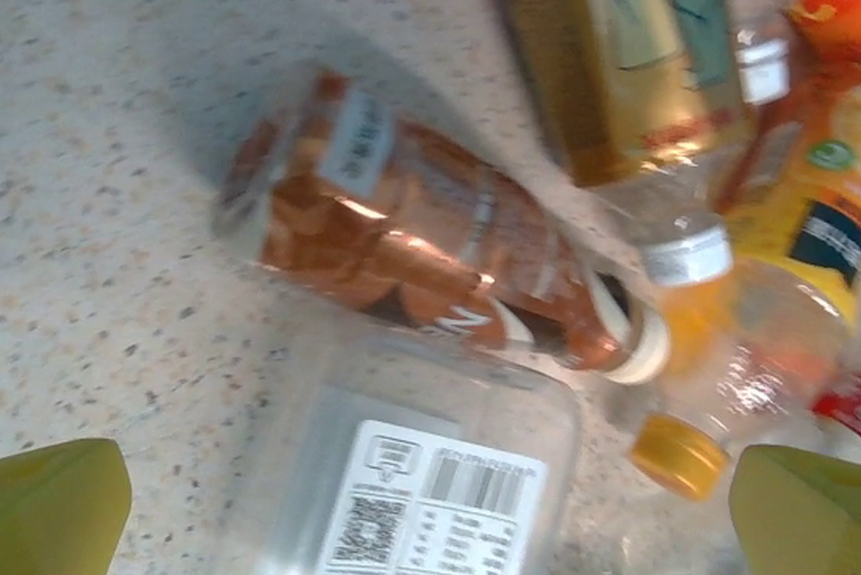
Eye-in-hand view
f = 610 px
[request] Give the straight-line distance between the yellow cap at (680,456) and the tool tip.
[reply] Something like 15.2 cm.
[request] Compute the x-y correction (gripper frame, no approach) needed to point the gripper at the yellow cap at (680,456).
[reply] It's 8.8 cm right and 8.7 cm down.
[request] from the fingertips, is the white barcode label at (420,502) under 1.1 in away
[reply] no
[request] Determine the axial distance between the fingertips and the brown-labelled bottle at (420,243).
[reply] Around 6.9 cm forward.
